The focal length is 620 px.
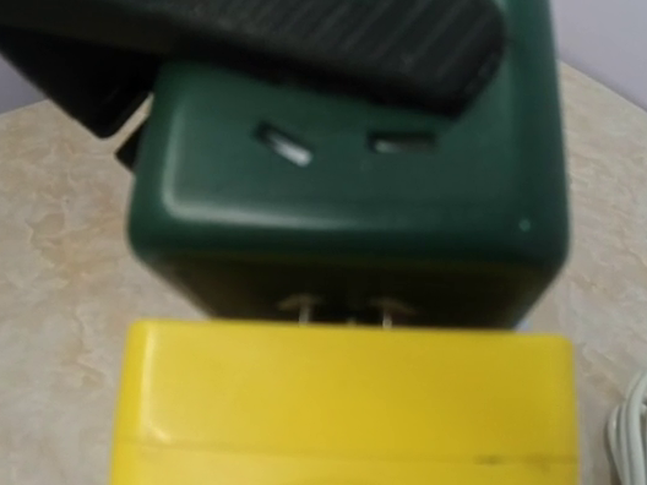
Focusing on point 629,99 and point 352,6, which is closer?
point 352,6

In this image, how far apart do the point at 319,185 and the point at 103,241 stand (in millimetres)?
382

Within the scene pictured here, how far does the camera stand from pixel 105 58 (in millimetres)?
128

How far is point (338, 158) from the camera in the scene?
0.072 m

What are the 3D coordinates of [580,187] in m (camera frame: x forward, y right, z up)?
(0.498, 0.214, 0.046)

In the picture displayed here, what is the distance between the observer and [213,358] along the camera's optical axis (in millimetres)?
72

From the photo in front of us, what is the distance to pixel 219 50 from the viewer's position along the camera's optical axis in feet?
0.240

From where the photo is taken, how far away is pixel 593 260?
435 millimetres

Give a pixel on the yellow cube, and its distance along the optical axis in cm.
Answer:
[352,424], 6.9 cm

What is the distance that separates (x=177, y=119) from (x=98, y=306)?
332mm

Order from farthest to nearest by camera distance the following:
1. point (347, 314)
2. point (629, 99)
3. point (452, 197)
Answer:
point (629, 99) > point (347, 314) > point (452, 197)

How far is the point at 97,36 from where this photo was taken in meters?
0.078

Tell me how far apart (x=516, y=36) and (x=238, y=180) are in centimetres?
3.9

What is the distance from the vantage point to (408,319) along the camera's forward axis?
0.297 feet

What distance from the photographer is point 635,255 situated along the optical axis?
17.40 inches

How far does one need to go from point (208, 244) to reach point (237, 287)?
1.3 centimetres

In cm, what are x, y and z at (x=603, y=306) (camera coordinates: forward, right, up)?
(40.1, 19.0, -4.3)

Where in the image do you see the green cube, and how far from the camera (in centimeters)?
(352, 203), 7.0 centimeters

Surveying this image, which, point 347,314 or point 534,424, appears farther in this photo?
point 347,314
